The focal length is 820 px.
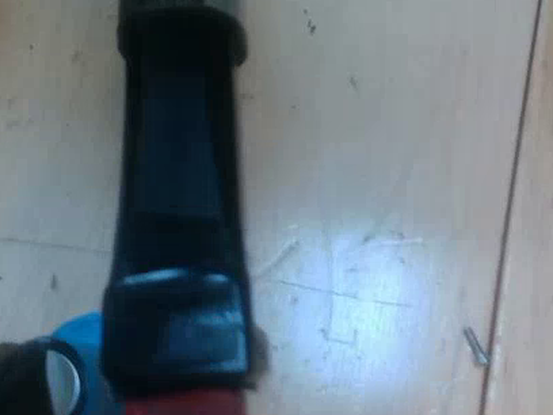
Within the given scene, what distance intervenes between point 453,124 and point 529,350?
0.271 feet

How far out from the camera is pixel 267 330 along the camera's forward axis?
0.275m

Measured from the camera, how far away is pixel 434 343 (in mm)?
273

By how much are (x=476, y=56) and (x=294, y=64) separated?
0.066m

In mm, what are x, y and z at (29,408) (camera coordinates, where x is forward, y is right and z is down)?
(112, -33, 27)

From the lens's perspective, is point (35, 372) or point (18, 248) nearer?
point (35, 372)

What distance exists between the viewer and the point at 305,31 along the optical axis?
301 mm

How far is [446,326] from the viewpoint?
0.901 feet

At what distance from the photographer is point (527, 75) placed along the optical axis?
0.969ft

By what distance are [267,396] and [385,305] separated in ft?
0.162

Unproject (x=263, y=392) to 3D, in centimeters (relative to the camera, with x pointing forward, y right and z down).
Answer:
(27.1, -0.4, 6.1)

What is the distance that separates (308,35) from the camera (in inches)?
11.82

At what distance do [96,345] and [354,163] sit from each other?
4.19 inches

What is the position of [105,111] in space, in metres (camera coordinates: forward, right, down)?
(0.294, -0.061, -0.034)

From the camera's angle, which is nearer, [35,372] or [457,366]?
[35,372]

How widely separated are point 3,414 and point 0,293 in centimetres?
18.4

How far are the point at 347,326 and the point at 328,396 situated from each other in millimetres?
24

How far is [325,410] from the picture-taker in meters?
0.269

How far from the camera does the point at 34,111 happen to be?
29.5 cm

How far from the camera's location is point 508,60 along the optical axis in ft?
0.974
